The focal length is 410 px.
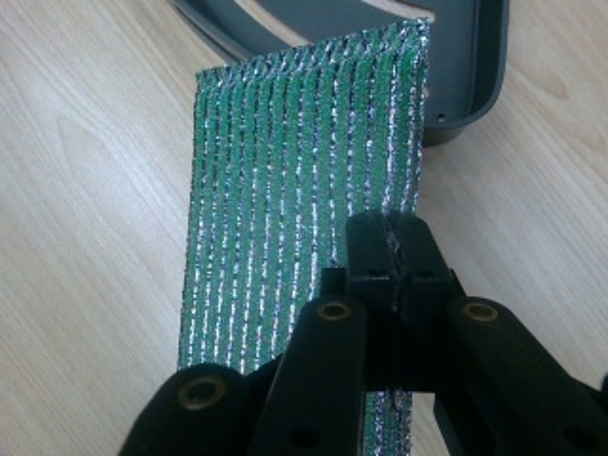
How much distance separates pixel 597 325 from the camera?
0.209 metres

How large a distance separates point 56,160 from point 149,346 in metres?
0.108

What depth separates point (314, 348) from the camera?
0.064 metres

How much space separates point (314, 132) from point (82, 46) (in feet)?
0.550

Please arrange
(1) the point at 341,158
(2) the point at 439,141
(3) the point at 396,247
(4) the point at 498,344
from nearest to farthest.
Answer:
1. (4) the point at 498,344
2. (3) the point at 396,247
3. (1) the point at 341,158
4. (2) the point at 439,141

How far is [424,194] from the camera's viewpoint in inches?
8.43

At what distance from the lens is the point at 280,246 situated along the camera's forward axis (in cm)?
13.5

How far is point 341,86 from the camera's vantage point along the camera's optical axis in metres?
0.119

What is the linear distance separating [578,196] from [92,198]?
258mm

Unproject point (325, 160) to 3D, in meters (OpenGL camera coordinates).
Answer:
(0.007, 0.020, -0.124)

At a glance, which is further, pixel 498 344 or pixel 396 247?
pixel 396 247

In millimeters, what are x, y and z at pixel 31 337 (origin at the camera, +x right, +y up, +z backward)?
(-140, -56, -226)

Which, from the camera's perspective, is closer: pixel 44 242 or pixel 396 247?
pixel 396 247

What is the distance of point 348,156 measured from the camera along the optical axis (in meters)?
0.119

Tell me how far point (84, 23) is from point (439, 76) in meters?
0.188

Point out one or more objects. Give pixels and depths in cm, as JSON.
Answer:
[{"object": "dark fan-shaped tray", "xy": [472, 65], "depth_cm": 21.0}]

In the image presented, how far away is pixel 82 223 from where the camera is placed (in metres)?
0.225

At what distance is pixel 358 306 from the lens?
0.245ft
